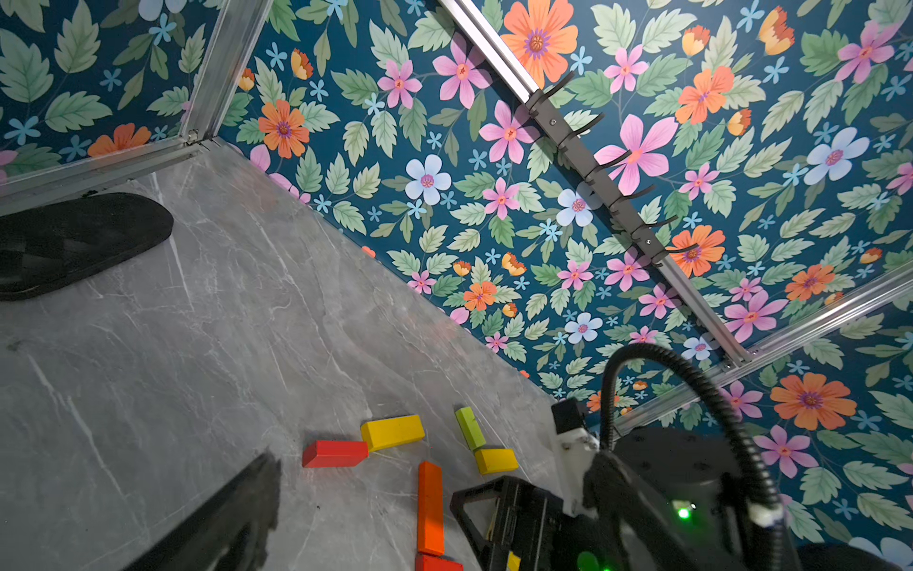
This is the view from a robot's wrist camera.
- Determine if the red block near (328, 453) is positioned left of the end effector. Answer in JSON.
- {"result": true}
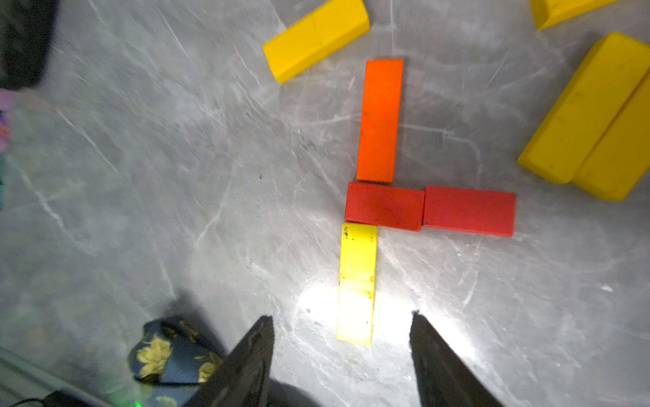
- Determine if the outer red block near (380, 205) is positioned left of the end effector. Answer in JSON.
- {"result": false}
